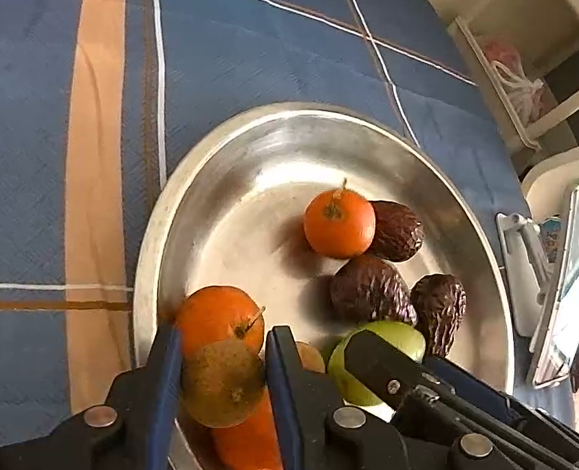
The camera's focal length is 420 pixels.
### Tell me how far into the scene the round steel bowl at pixel <254, 154> sits, measured from the camera.
a: 402 millimeters
b: 201 millimeters
c: 101 millimeters
b: 201 millimeters

### The small brownish-yellow fruit at pixel <223, 381> — depth?
a: 105 millimeters
b: 53 millimeters
c: 27 millimeters
d: 13 millimeters
a: 105 millimeters

### How far off is the point at <540, 333> from whoever took this picture?
a: 290 millimeters
b: 200 millimeters
c: 605 millimeters
d: 418 millimeters
a: 290 millimeters

### what's the real distance the round steel bowl at pixel <254, 154> to the small brownish-yellow fruit at pixel <223, 381>
a: 62 millimeters
b: 123 millimeters
b: 123 millimeters

### Is the point at <92, 462> at less than 20 millimeters from the camera?
a: Yes
b: No
b: No

### Depth estimate for the point at <221, 42>, please.
a: 465 millimeters
b: 910 millimeters
c: 238 millimeters
d: 122 millimeters
c: 238 millimeters

